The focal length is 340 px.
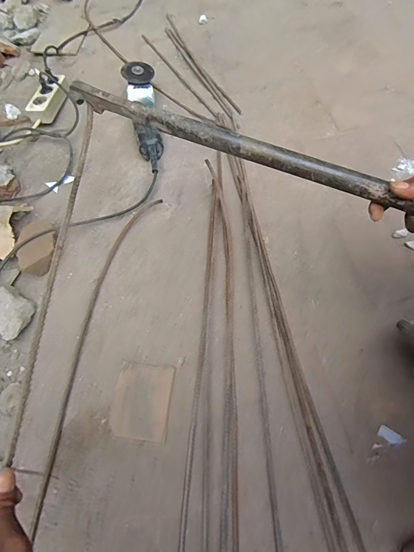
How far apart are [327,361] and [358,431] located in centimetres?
10.9

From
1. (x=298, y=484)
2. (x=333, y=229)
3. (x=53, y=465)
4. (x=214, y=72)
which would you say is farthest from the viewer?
(x=214, y=72)

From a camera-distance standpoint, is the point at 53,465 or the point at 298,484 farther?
the point at 53,465

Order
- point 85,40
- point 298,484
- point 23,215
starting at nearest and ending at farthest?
point 298,484, point 23,215, point 85,40

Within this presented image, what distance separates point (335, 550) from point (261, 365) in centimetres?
25.2

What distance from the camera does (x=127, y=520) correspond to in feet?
1.711

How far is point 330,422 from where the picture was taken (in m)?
0.539

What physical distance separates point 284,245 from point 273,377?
0.256 m

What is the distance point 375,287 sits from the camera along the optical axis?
62.2 cm

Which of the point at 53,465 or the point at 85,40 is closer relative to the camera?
the point at 53,465

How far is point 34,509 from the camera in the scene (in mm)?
530

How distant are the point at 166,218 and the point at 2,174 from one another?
0.392 m

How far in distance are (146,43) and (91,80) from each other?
211 mm

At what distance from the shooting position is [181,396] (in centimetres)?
57.6

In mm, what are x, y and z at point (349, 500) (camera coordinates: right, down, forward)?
(201, 314, 494)

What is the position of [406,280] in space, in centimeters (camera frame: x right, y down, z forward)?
(36.9, 0.7, 61.7)

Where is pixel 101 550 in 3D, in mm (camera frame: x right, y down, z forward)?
(-148, 385, 512)

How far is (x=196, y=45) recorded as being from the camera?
3.159ft

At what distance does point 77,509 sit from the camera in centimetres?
53.3

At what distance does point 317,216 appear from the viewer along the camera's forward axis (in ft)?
2.262

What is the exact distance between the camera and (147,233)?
0.717m

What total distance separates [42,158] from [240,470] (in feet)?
2.640

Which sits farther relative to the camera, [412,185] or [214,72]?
[214,72]
